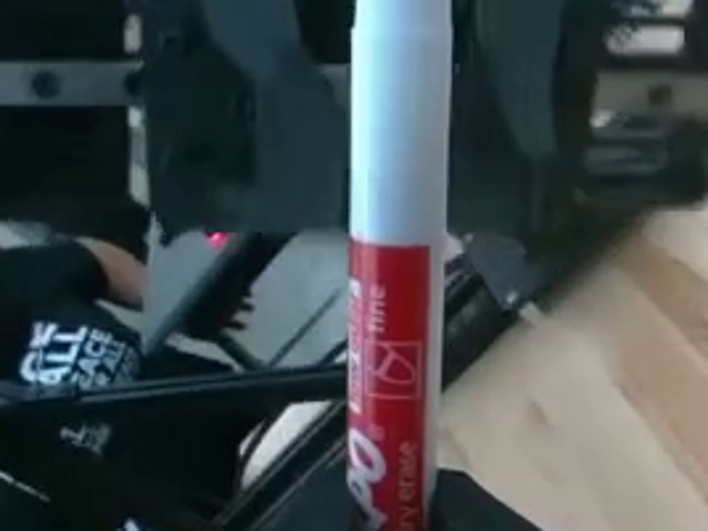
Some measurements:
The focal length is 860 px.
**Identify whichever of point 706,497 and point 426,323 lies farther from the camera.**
Point 706,497.

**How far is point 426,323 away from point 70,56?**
0.128 m.

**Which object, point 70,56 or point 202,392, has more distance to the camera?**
Point 202,392.

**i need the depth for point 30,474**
0.572 m.

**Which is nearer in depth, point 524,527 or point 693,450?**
Point 524,527.

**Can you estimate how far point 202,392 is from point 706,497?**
0.322 m.

